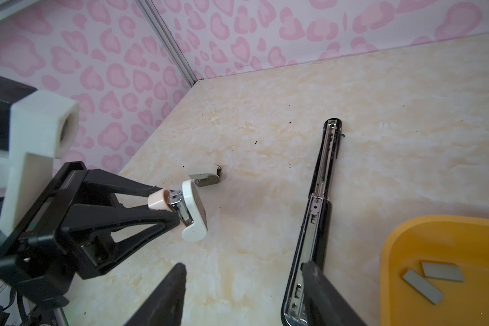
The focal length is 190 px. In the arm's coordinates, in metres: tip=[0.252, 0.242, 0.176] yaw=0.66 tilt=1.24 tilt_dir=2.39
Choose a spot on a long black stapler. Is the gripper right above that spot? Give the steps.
Long black stapler: pixel (316, 205)
Where the gripper would land: (305, 313)
Gap right in the picture ≈ 0.041 m
Gap up in the picture ≈ 0.102 m
Picture right, in the arm's axes = (cos(yaw), sin(yaw)) = (cos(0.66), sin(0.66)) = (0.790, 0.613)
Picture up, in the arm's axes = (-sin(yaw), cos(yaw)) = (-0.613, 0.790)
Move = gap right * picture right + gap up * picture up = 0.041 * (0.790, 0.613) + 0.102 * (-0.613, 0.790) = (-0.030, 0.106) m
Target = tip + move = (0.252, 0.242) + (-0.030, 0.106) = (0.222, 0.348) m
Distance to move = sqrt((-0.030)^2 + 0.106^2) = 0.110 m
Lined up (within 0.02 m)? 0.110 >= 0.02, so no
